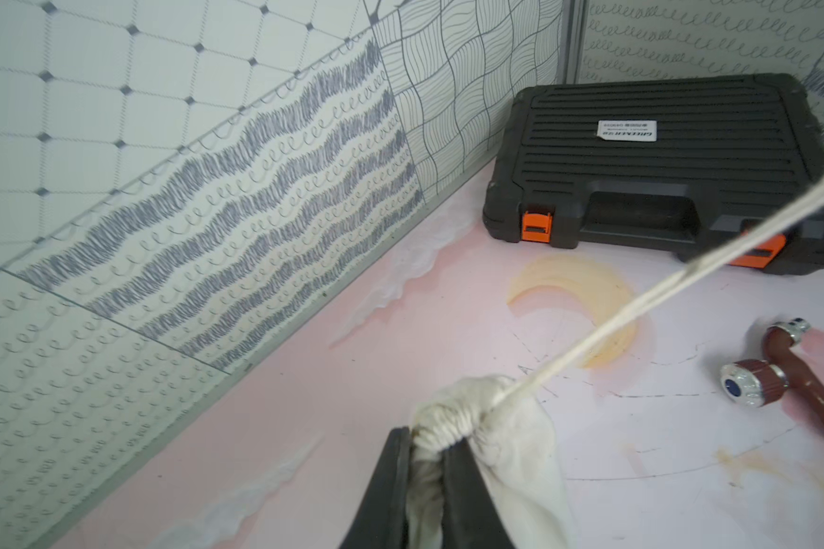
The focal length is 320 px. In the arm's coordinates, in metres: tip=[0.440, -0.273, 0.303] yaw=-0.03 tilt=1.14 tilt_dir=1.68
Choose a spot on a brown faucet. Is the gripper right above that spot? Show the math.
Brown faucet: at (756, 382)
Where the gripper would land: (425, 445)
Error right in the picture ~ 0.234 m
Error up in the picture ~ 0.077 m
Picture right, in the arm's axes = (cos(yaw), sin(yaw)) = (cos(-0.03), sin(-0.03)) = (1.000, -0.030)
Picture up, in the arm's axes = (-sin(yaw), cos(yaw)) = (0.030, 1.000)
Move = error right * picture right + error up * picture up = 0.234 * (1.000, -0.030) + 0.077 * (0.030, 1.000) = (0.236, 0.070) m
Goal = tip + move = (0.440, -0.273) + (0.236, 0.070) = (0.676, -0.203) m
Distance to move = sqrt(0.236**2 + 0.070**2) = 0.246 m
Lined up (within 0.02 m)? 0.246 >= 0.02, so no
